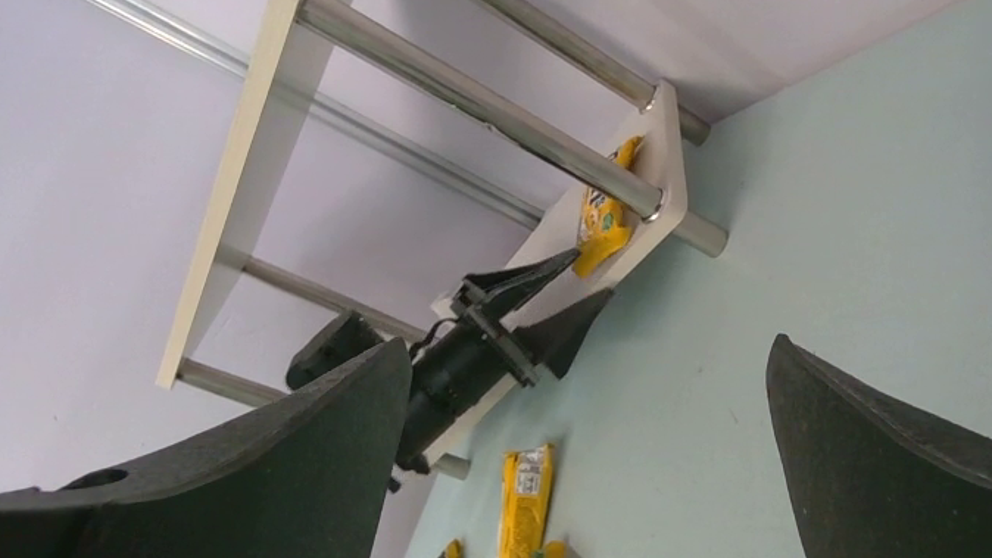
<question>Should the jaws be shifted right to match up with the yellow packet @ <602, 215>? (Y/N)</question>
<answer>Y</answer>
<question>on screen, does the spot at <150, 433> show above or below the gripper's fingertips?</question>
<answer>below</answer>
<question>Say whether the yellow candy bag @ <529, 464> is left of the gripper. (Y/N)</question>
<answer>Y</answer>
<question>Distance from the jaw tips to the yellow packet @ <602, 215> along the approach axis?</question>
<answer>28.2 centimeters</answer>
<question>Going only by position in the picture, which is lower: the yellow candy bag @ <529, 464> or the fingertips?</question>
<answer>the yellow candy bag @ <529, 464></answer>
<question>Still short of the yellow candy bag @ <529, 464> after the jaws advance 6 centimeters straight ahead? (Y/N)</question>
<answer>Y</answer>
